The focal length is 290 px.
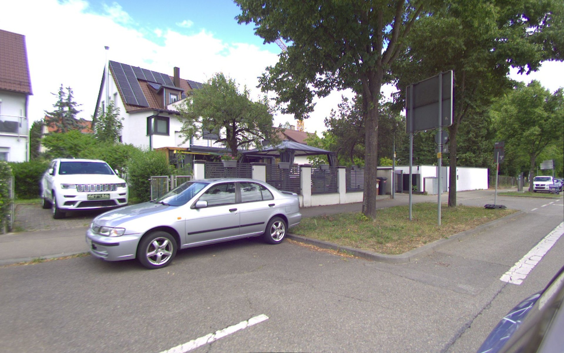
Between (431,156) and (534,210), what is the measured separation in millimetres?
23019

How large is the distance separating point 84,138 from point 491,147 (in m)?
40.3

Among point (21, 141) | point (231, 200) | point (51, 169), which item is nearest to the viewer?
point (231, 200)

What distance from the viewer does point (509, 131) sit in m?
25.2

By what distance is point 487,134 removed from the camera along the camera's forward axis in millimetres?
37076

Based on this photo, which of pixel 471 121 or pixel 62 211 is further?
pixel 471 121

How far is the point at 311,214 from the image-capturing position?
10029 millimetres

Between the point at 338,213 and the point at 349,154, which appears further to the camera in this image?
the point at 349,154

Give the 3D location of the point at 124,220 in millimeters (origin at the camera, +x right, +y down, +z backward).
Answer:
(-2320, 689, -4411)

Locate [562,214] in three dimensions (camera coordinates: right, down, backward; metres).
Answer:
(11.22, 1.55, -11.50)

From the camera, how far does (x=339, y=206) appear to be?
41.6 feet

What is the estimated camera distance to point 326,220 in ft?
27.6

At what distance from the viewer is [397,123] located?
15695 mm

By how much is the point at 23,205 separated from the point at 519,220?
57.4ft

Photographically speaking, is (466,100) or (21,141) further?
(21,141)

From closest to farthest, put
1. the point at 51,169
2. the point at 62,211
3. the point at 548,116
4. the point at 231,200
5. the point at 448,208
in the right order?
the point at 231,200, the point at 62,211, the point at 51,169, the point at 448,208, the point at 548,116

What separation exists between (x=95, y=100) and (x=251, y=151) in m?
21.2

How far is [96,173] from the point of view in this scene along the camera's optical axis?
929 cm

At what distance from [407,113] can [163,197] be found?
7.81m

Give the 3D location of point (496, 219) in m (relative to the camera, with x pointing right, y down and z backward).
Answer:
(6.87, 1.40, -9.16)

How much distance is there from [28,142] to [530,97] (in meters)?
36.5

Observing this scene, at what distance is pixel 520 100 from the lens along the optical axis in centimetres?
2407

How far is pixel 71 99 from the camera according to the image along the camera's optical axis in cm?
3638
